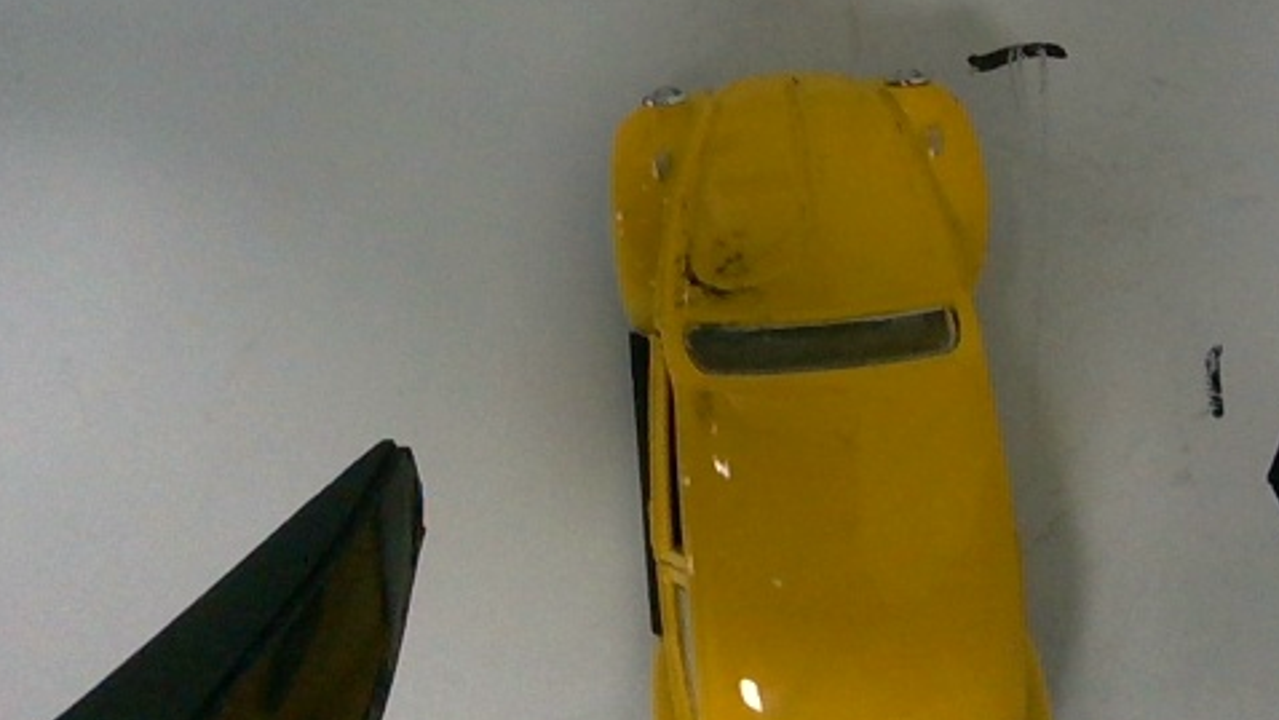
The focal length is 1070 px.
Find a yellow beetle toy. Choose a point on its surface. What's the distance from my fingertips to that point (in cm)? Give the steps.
Where the fingertips would meet: pixel (801, 450), depth ≈ 10.0 cm
Yellow beetle toy: pixel (822, 440), depth ≈ 11.0 cm
Ahead = object depth − fingertip depth = 11.0 − 10.0 = 1.0 cm
Right of the fingertips ≈ 0.3 cm
Down from the fingertips ≈ 0.1 cm
Distance = √(ahead² + right² + down²) = √(1.0² + 0.3² + 0.1²) = 1.0 cm
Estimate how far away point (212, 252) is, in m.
0.14
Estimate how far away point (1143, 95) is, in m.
0.15
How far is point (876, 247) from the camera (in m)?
0.12
